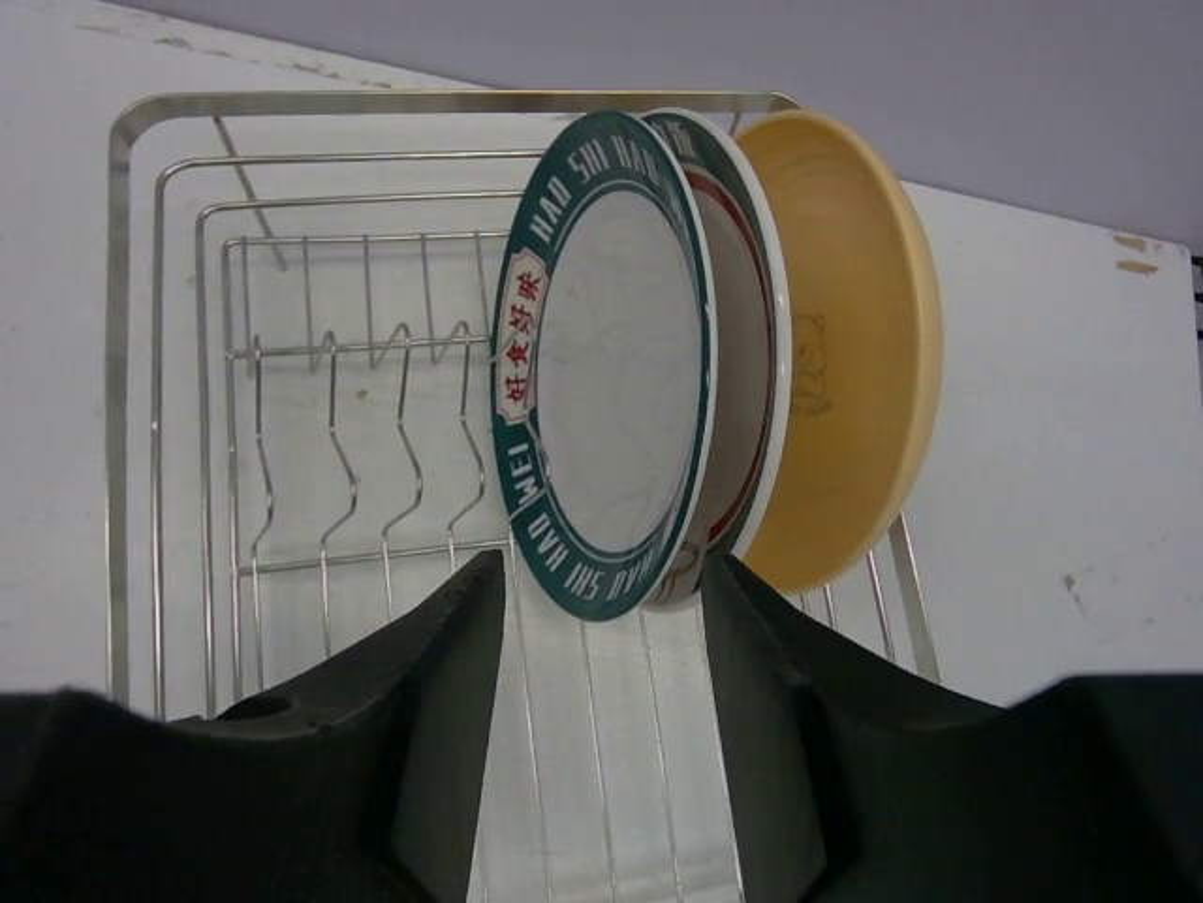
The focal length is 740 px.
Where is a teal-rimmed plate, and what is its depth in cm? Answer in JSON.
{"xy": [604, 318], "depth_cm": 31.0}
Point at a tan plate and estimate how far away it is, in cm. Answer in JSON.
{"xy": [854, 243], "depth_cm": 27.2}
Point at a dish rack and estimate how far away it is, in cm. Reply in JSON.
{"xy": [297, 456], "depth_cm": 38.0}
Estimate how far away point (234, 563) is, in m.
0.359
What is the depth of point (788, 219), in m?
0.308
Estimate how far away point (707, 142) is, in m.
0.247
